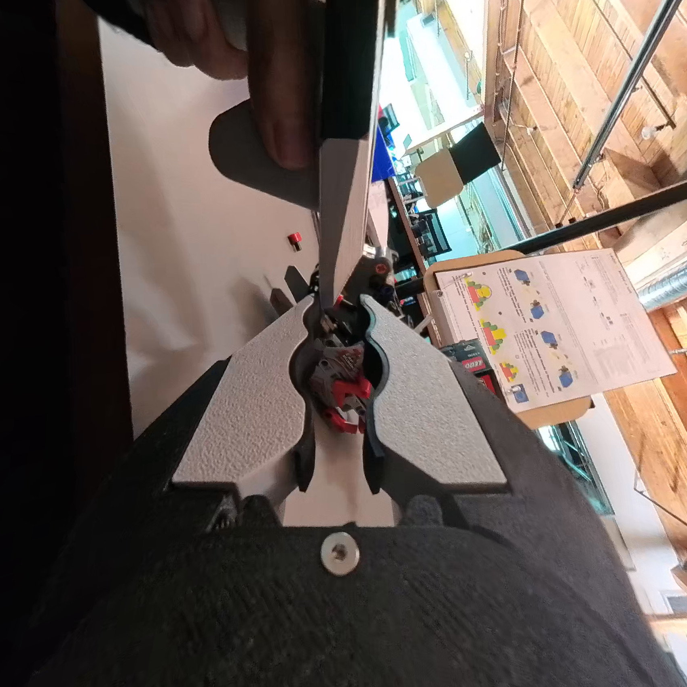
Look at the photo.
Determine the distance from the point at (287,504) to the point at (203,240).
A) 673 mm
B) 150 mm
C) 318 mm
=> B) 150 mm
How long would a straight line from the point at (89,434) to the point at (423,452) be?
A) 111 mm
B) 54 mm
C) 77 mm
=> A) 111 mm
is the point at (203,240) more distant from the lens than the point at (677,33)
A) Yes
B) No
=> B) No
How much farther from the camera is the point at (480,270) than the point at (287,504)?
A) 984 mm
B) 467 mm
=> B) 467 mm
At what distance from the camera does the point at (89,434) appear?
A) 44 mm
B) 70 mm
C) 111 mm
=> C) 111 mm
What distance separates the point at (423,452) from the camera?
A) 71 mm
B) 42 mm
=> A) 71 mm
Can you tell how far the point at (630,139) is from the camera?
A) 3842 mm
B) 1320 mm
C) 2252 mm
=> A) 3842 mm
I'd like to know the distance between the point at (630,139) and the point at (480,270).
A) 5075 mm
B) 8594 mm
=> A) 5075 mm
